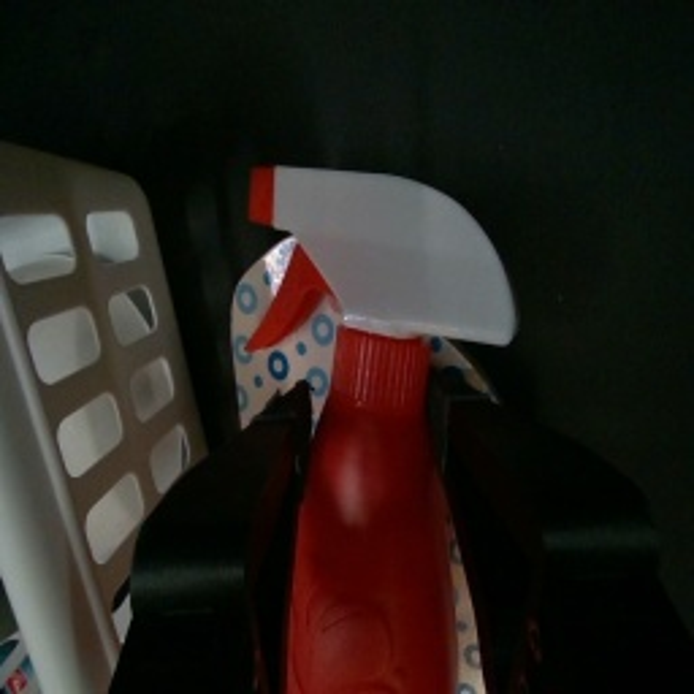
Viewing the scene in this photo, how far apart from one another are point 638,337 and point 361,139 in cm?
12.3

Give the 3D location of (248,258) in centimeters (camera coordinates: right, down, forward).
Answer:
(-4.7, -3.0, 19.7)

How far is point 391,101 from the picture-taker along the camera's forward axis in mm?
169

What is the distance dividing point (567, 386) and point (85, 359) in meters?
0.187

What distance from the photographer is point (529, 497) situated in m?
0.077

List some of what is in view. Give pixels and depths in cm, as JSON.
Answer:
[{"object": "spray bottle", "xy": [378, 492], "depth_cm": 12.2}]

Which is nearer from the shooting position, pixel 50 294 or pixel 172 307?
pixel 50 294

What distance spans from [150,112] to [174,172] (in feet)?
0.075

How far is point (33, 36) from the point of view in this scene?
0.203 metres

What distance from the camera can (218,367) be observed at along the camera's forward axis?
0.212 m

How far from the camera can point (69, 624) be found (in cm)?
11.5

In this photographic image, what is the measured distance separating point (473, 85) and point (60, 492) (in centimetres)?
16.9

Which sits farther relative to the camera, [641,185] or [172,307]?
[172,307]

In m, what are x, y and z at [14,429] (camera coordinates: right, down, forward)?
(-0.084, 0.016, 0.106)

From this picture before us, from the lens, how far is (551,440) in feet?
0.307

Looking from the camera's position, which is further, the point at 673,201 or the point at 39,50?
the point at 39,50

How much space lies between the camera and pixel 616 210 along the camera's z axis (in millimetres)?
156

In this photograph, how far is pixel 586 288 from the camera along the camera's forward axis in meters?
0.164
